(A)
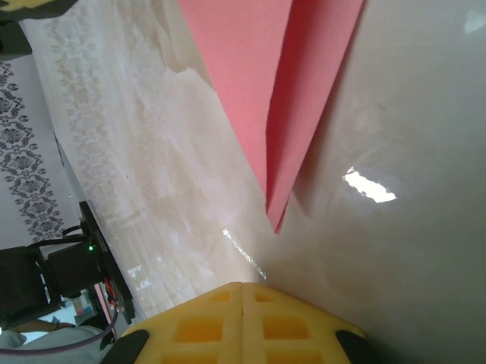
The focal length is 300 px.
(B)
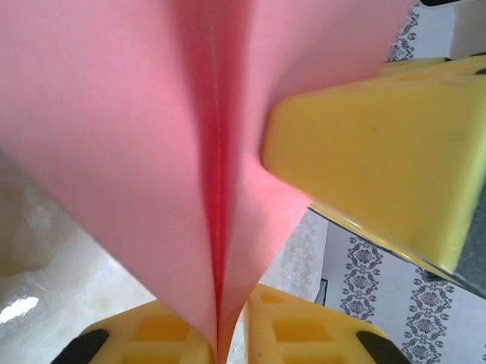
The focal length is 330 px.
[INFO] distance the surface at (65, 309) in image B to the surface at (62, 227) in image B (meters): 0.027
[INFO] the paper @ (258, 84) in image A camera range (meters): 0.065
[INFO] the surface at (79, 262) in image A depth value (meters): 0.380
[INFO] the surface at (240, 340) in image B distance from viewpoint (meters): 0.251
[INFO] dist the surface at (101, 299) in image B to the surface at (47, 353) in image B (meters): 0.022
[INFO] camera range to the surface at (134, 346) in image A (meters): 0.058
